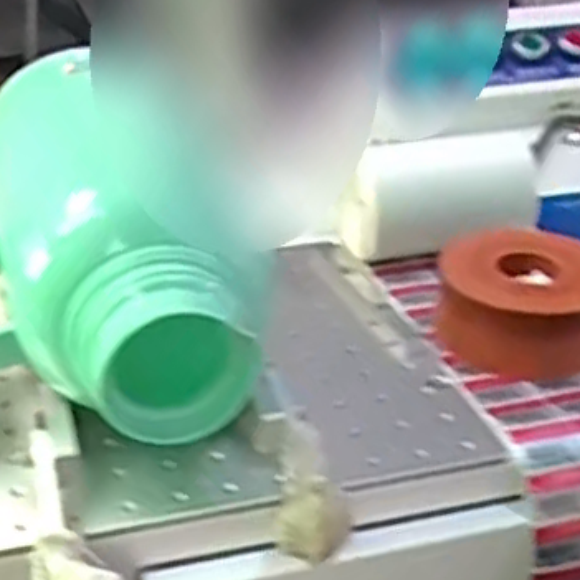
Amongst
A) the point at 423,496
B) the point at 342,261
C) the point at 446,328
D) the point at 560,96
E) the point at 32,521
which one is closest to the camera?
the point at 32,521

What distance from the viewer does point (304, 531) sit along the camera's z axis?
0.44 metres

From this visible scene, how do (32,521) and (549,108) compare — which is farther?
(549,108)

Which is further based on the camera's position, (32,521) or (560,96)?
(560,96)

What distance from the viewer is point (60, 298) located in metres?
0.46

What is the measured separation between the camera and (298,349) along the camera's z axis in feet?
2.02

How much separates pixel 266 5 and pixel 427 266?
0.33 meters

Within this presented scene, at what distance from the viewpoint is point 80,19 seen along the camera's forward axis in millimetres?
2364

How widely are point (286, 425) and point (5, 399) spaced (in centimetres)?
16.1

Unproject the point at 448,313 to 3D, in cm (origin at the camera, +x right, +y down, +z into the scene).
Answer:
(9.2, 1.4, 59.2)

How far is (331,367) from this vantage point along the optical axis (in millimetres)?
584

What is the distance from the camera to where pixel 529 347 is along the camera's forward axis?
22.87 inches

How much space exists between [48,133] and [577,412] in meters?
0.33

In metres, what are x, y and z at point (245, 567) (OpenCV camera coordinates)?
(-0.022, 0.136, 0.485)

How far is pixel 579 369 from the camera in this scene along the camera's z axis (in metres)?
0.58

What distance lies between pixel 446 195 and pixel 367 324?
0.582 feet

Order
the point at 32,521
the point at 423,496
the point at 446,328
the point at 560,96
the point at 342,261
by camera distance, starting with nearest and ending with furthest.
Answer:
1. the point at 32,521
2. the point at 423,496
3. the point at 446,328
4. the point at 342,261
5. the point at 560,96

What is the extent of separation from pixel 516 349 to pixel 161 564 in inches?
9.37

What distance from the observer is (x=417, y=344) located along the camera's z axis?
0.60 m

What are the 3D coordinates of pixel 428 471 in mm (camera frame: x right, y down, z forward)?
(70, 92, 510)

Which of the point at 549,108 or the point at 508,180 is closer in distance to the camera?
the point at 508,180

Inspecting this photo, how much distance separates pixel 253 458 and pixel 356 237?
251mm

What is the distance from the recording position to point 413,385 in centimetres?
56.6
